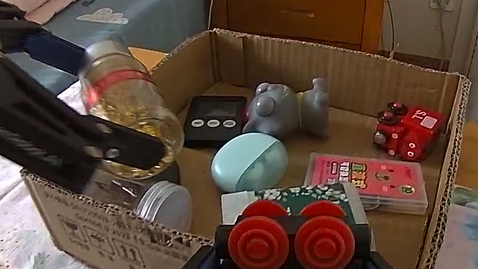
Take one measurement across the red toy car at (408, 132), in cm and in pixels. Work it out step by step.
True span ≈ 5.1 cm
Edge pixels: (377, 127), (438, 138)
Apparent span = √((438 - 377)² + (138 - 127)²) = 62 px
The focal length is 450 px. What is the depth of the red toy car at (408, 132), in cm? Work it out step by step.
Distance = focal length · true span / apparent span = 450 · 5.1 / 62 = 37.0 cm
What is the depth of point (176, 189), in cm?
26.7
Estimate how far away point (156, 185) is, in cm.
26.8
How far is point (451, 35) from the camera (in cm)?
148.7
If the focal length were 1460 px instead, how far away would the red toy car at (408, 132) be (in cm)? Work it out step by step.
Distance = focal length · true span / apparent span = 1460 · 5.1 / 62 = 120.1 cm
